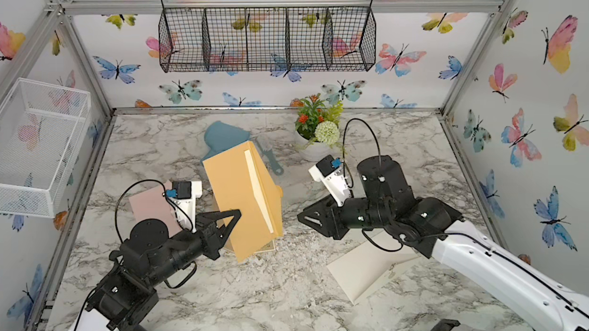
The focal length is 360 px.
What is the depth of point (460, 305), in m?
0.838
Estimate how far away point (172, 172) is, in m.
1.075
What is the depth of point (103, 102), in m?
1.214
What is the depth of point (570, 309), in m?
0.421
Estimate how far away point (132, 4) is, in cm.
95.6
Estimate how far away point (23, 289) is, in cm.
85.4
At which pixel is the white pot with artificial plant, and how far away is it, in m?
(317, 133), 0.966 m
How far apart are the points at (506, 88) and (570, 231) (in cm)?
40.0
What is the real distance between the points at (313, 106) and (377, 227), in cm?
46.2
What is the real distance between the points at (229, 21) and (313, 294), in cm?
73.8
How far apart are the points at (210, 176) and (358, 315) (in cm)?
49.2
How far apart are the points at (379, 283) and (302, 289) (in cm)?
18.2
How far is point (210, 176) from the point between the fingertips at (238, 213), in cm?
10.0
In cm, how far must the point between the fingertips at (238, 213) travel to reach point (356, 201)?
22.8
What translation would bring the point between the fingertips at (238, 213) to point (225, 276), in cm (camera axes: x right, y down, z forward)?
-4.3, 18.9, 17.4
